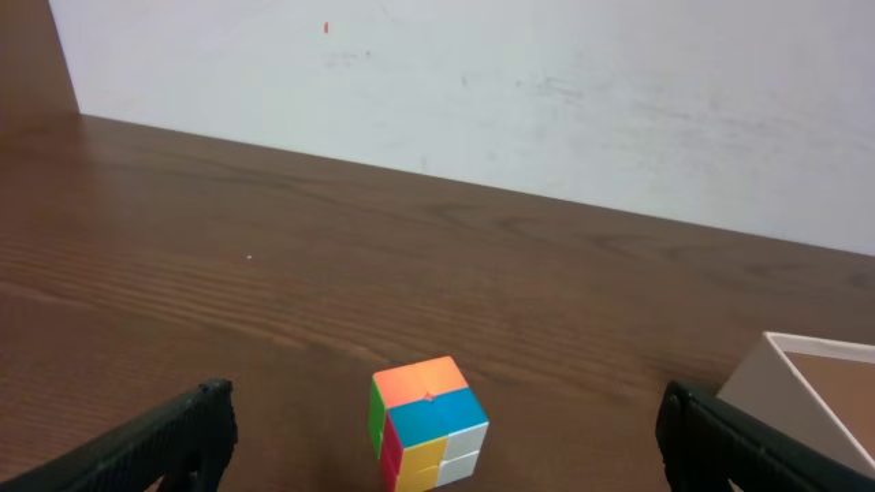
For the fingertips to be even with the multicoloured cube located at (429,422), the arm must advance 3.6 in.
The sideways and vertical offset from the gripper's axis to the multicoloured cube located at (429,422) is 0.2 in left and 4.2 in down.
